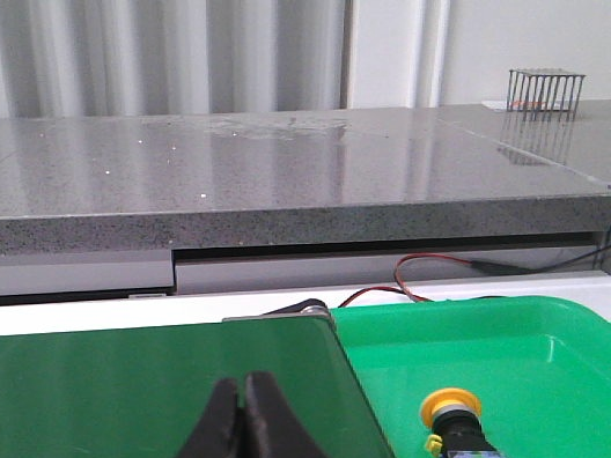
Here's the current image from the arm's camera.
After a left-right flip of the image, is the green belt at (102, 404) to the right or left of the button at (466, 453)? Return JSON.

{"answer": "right"}

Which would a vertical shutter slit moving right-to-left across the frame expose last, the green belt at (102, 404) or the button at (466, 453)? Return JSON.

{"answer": "the green belt"}

